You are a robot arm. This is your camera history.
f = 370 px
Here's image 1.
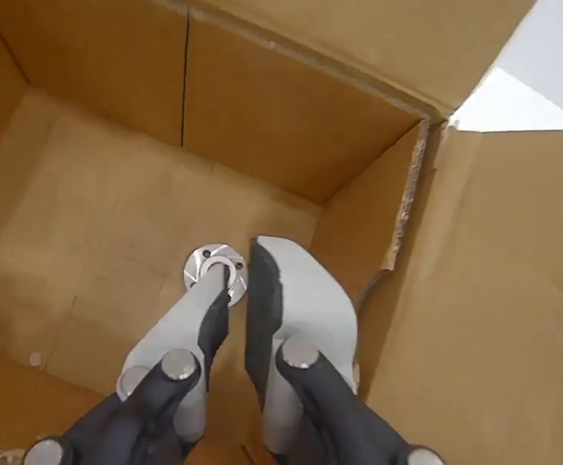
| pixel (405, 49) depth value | 7.9 in |
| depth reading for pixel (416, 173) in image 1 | 8.4 in |
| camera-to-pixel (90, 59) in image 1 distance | 10.1 in |
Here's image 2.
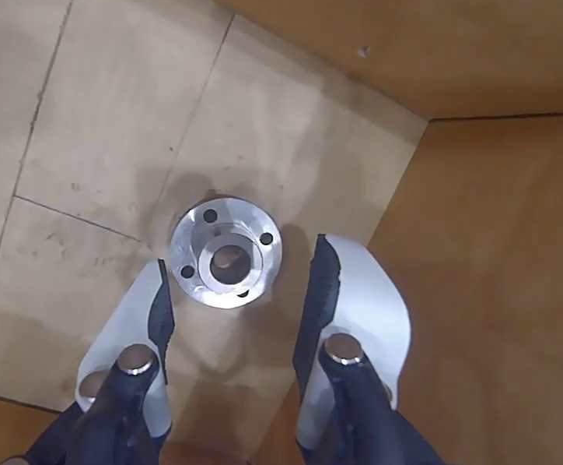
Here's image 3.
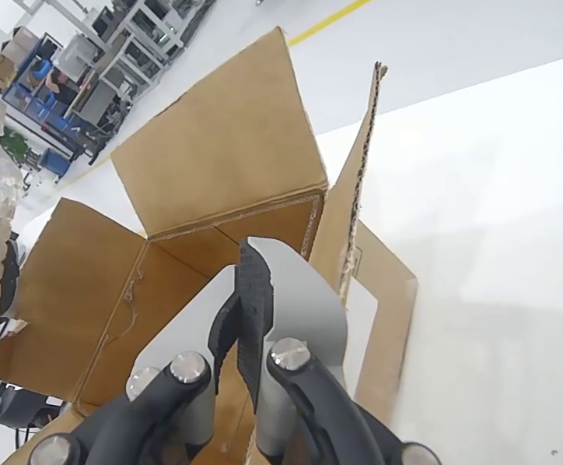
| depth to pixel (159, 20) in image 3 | 188.8 in |
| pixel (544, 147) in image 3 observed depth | 14.6 in |
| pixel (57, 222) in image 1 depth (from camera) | 11.7 in |
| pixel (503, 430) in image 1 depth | 5.8 in |
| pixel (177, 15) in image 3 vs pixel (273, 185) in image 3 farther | Pixel (177, 15) in image 3 |
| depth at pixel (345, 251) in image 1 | 10.3 in |
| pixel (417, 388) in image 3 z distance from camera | 12.8 in |
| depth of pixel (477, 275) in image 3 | 13.7 in |
